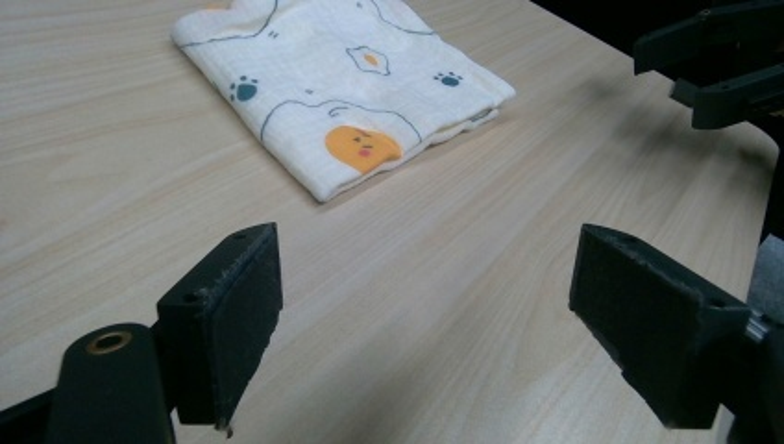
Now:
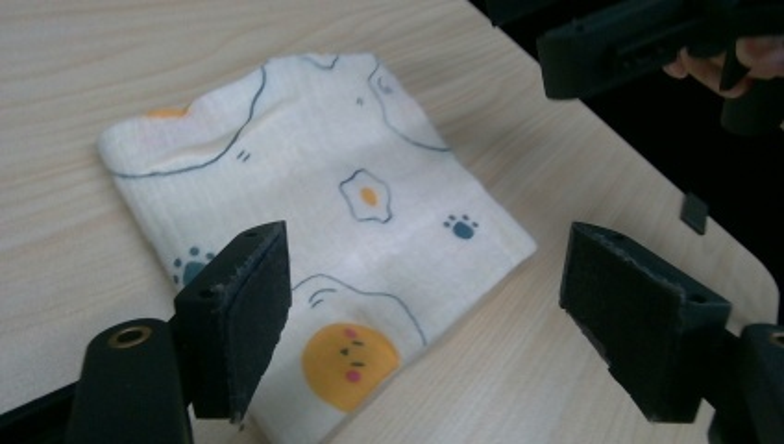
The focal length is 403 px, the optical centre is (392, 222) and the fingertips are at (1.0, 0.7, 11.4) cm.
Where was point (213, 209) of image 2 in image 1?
[255, 59]
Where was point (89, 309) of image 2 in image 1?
[177, 121]
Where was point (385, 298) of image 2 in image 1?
[387, 113]
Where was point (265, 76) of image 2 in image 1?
out of view
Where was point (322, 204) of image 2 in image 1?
[334, 60]
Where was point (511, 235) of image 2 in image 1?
[491, 83]
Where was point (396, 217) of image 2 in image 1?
[394, 73]
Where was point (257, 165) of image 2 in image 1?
[284, 39]
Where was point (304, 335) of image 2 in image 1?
[326, 129]
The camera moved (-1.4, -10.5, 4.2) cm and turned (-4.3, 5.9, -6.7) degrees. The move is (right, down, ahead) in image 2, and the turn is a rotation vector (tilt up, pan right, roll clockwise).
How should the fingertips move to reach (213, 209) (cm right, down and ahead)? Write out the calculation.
Match in image 1: (255, 59)
Lens distortion: small
Corrected for the turn = (255, 59) rotated by (4.3, -5.9, 6.7) degrees = (225, -4)
Disparity in y = -4 - 209 = -213 px
Pixels from centre = -4 - 222 = -226 px
Depth = (focal length * move down - pixels from centre * move ahead) / disparity = (403 * (-10.5) - (-226) * 4.2) / (-213) = (-4231.5 - (-949.2)) / (-213) = -3282.3 / (-213) = 15.4 cm
Right of the camera = (x - centre x) * depth / focal length = (213 - 392) * 15.4 / 403 = -6.8 cm
Down from the camera = (y - centre y) * depth / focal length = (209 - 222) * 15.4 / 403 = -0.5 cm
Offset = (right, down, depth) - fingertips = (-6.8, -0.5, 15.4) - (1.0, 0.7, 11.4) = (-7.8, -1.2, 4.0) cm
Would closing now pinch that exact spot? no
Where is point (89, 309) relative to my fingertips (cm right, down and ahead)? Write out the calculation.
Match in image 1: (177, 121)
Lens distortion: small
Corrected for the turn = (177, 121) rotated by (4.3, -5.9, 6.7) degrees = (131, 51)
Disparity in y = 51 - 309 = -258 px
Pixels from centre = 51 - 222 = -171 px
Depth = (focal length * move down - pixels from centre * move ahead) / disparity = (403 * (-10.5) - (-171) * 4.2) / (-258) = (-4231.5 - (-718.2)) / (-258) = -3513.3 / (-258) = 13.6 cm
Right of the camera = (x - centre x) * depth / focal length = (89 - 392) * 13.6 / 403 = -10.2 cm
Down from the camera = (y - centre y) * depth / focal length = (309 - 222) * 13.6 / 403 = 2.9 cm
Offset = (right, down, depth) - fingertips = (-10.2, 2.9, 13.6) - (1.0, 0.7, 11.4) = (-11.2, 2.2, 2.2) cm
Would closing now pinch that exact spot? no
